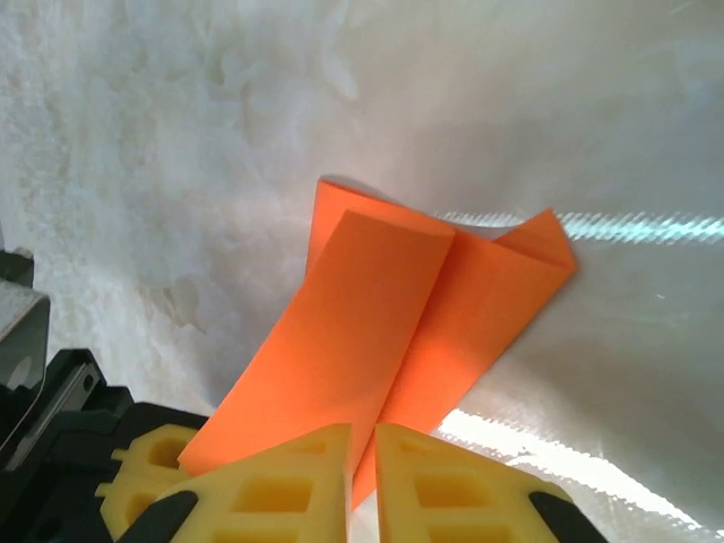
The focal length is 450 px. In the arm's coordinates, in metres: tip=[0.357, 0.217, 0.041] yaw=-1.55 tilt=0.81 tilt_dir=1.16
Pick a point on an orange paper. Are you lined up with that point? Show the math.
Orange paper: at (408, 304)
Spot straight below the gripper: (443, 401)
Offset right in the image ≈ -0.004 m
Offset up in the image ≈ 0.026 m
Image right, in the arm's axes = (cos(yaw), sin(yaw)) = (cos(-1.55), sin(-1.55)) = (0.021, -1.000)
Image up, in the arm's axes = (-sin(yaw), cos(yaw)) = (1.000, 0.021)
Move = offset right × image right + offset up × image up = -0.004 × (0.021, -1.000) + 0.026 × (1.000, 0.021) = (0.026, 0.005) m
New position = tip + move = (0.357, 0.217) + (0.026, 0.005) = (0.383, 0.222) m
Distance to move = √(0.026² + 0.005²) = 0.026 m
Lined up (within 0.02 m)? 0.026 ≥ 0.02, so no
